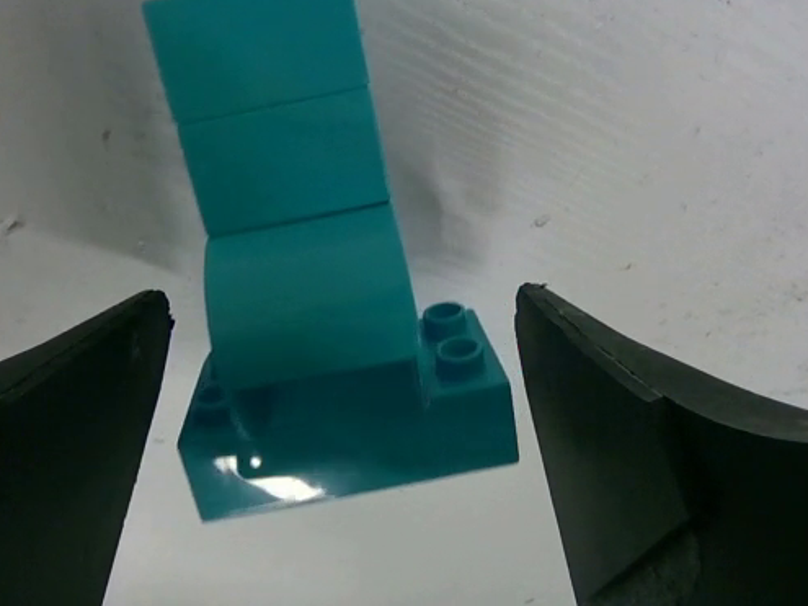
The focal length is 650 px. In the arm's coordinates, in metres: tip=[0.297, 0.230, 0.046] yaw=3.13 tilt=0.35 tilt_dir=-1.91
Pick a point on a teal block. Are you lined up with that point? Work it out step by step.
Teal block: pixel (288, 231)
Going straight down, the gripper lands at: (341, 302)
Gap right in the picture: about -0.010 m
Gap up in the picture: about 0.030 m
Picture right, in the arm's axes = (cos(yaw), sin(yaw)) = (cos(3.13), sin(3.13)) = (-1.000, 0.012)
Picture up, in the arm's axes = (-sin(yaw), cos(yaw)) = (-0.012, -1.000)
Move = gap right * picture right + gap up * picture up = -0.010 * (-1.000, 0.012) + 0.030 * (-0.012, -1.000) = (0.010, -0.030) m
Goal = tip + move = (0.297, 0.230) + (0.010, -0.030) = (0.307, 0.200) m
Distance to move = sqrt(0.010^2 + (-0.030)^2) = 0.032 m
Lined up (within 0.02 m)? 0.032 >= 0.02, so no
